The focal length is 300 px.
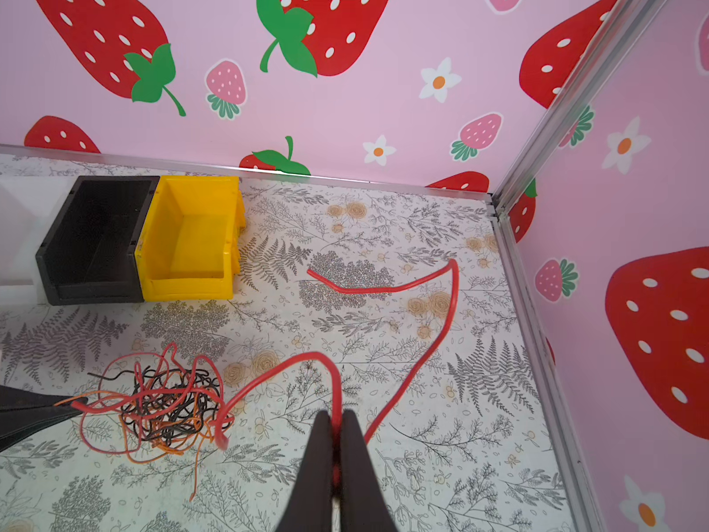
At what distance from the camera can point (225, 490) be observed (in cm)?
33.2

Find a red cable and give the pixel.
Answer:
(308, 355)

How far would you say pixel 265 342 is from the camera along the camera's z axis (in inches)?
16.49

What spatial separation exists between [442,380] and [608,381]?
7.92 inches

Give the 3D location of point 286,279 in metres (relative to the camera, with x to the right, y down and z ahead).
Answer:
(-0.111, 0.020, 0.472)

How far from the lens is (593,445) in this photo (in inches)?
16.39

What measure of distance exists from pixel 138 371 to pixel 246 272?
18.6cm

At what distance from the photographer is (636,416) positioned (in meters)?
0.365

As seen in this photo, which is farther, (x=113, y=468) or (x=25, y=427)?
(x=113, y=468)

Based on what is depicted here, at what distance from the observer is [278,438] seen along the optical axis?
363 millimetres

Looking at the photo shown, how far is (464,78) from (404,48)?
0.104m

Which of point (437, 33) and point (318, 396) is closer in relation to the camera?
point (318, 396)

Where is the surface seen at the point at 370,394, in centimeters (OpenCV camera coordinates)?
(1.9, 15.9, 40.2)

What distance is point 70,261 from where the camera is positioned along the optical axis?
0.398 metres

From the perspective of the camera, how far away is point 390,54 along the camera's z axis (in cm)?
44.3

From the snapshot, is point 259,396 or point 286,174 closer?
point 259,396

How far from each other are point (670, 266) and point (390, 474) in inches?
14.74

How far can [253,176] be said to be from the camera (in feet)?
1.975
